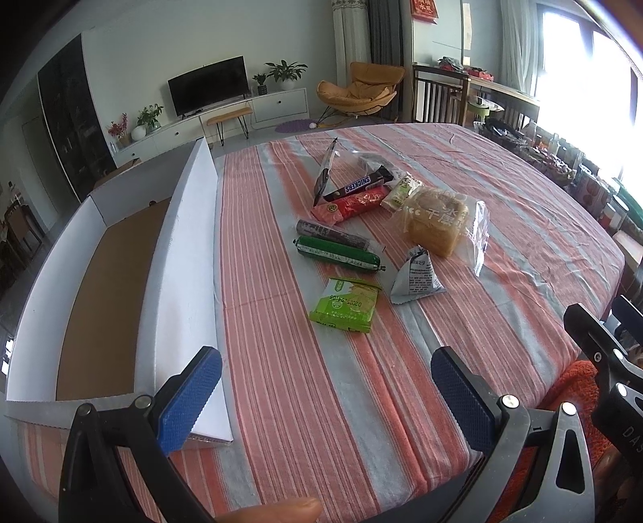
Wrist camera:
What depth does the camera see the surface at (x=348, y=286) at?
23.6 centimetres.
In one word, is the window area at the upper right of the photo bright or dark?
Bright
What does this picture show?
A wide-angle view of a living room where packaged snacks lie on a table with a pink striped cloth beside an open white box, with black and blue gripper jaws in the foreground.
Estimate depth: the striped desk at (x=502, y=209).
31.8 centimetres.
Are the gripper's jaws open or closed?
The gripper's jaws are open.
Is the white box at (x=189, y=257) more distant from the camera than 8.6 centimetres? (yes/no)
Yes.
